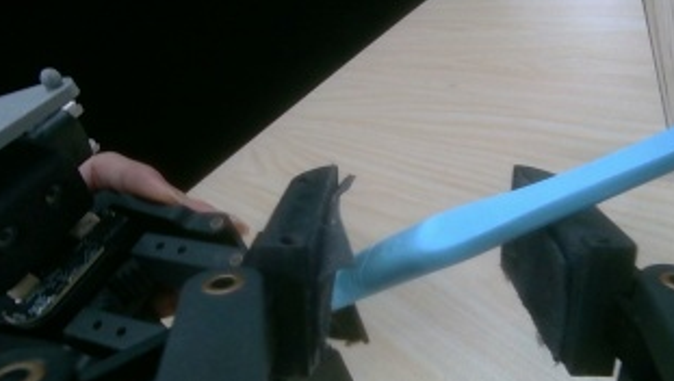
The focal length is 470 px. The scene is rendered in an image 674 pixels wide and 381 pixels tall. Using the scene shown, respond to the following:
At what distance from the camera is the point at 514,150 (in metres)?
0.294

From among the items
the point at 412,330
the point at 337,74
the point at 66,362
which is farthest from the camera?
the point at 337,74

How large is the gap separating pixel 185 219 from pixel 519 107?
0.245 meters

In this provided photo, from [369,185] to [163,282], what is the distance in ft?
0.615

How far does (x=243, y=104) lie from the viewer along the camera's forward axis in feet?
3.469

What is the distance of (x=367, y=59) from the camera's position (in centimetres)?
52.4

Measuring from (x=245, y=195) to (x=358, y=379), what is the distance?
0.231 metres

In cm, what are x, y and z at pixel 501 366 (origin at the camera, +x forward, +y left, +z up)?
(19.8, -7.1, -7.6)

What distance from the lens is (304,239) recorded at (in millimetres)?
74

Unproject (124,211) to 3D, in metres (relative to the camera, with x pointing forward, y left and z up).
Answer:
(0.189, 0.081, -0.008)

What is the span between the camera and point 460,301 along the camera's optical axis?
23.3 cm

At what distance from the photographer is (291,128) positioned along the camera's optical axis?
0.484m

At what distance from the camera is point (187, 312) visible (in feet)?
0.212

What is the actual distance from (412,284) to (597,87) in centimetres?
18.4

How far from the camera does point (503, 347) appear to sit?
8.03 inches

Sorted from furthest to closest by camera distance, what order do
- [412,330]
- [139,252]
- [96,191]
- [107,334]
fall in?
1. [412,330]
2. [96,191]
3. [139,252]
4. [107,334]

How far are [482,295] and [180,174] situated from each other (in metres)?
0.862

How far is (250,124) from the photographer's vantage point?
42.32 inches

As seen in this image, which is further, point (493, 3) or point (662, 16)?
point (493, 3)

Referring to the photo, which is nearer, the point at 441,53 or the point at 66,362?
the point at 66,362

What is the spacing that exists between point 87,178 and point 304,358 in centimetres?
16.1

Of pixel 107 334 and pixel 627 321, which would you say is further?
pixel 107 334

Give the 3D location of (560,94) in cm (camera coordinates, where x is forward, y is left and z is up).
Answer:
(31.1, -15.5, 6.7)
